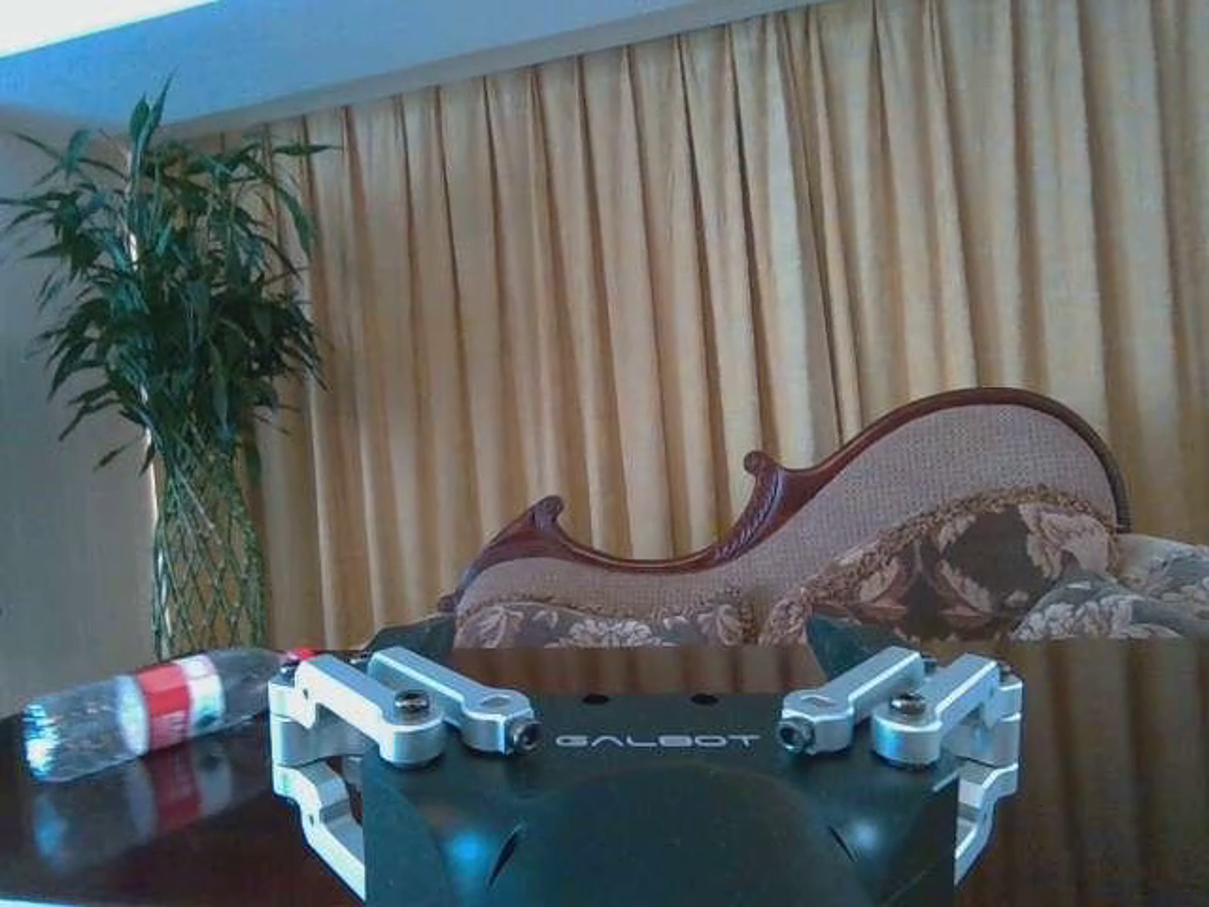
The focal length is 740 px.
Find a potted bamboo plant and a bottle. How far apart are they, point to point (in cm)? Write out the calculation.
Potted bamboo plant: pixel (174, 307), depth: about 200.8 cm
Bottle: pixel (85, 728), depth: about 51.8 cm
Gap across the image: about 99.8 cm
Depth gap = 200.8 - 51.8 = 149.0 cm
Straight-line distance = sqrt(gap across the image^2 + depth gap^2) = sqrt(99.8^2 + 149.0^2) = 179.3 cm
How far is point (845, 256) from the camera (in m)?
2.320
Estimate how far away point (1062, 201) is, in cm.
217.6
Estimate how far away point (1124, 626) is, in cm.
105.3
